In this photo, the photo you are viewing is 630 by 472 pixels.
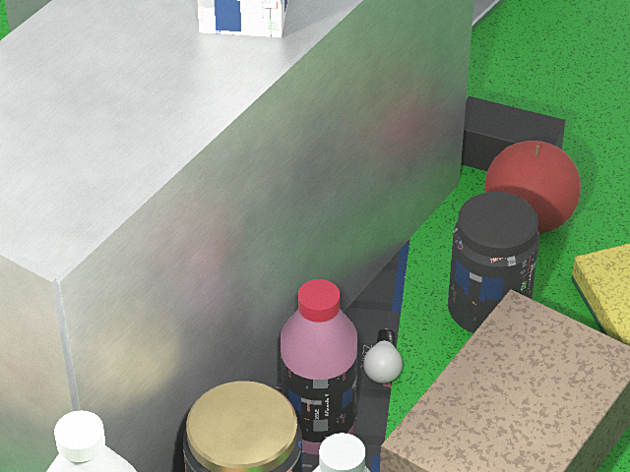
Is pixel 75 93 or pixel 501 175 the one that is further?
pixel 501 175

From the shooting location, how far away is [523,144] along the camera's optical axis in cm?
144.3

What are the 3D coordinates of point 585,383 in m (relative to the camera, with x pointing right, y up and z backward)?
(0.200, -0.110, -1.253)

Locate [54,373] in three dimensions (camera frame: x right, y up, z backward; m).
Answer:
(-0.165, -0.087, -1.072)

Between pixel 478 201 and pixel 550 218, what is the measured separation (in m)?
0.110

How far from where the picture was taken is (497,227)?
51.97 inches

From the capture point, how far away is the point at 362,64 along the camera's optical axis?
1.236m

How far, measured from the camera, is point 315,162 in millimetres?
1237

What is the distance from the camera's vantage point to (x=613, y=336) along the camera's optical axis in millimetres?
1364

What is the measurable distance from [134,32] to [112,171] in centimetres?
13.9

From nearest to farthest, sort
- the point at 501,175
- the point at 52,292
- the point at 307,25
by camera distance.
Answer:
1. the point at 52,292
2. the point at 307,25
3. the point at 501,175

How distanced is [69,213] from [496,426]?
1.210 ft

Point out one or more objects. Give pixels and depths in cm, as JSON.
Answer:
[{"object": "jar", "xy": [491, 256], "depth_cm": 131.5}]

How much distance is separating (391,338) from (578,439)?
0.658 feet

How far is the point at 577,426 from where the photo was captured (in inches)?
48.23

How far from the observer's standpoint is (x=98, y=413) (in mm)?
1114

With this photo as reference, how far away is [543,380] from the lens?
4.119ft

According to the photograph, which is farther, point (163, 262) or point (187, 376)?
point (187, 376)
